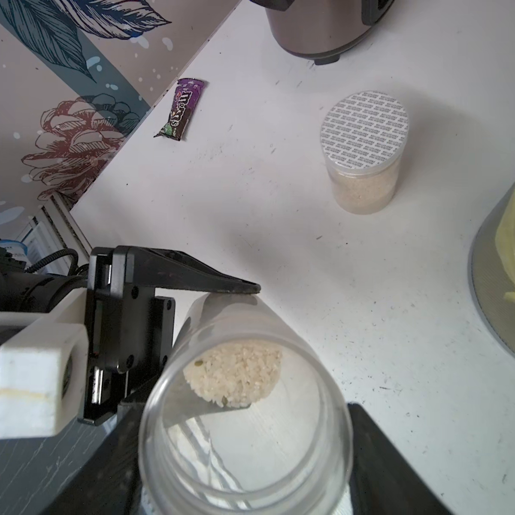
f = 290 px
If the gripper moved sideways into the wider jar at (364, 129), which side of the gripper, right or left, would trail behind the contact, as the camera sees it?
left

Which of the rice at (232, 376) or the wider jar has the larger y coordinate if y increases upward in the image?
the wider jar

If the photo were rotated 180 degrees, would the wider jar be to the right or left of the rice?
left

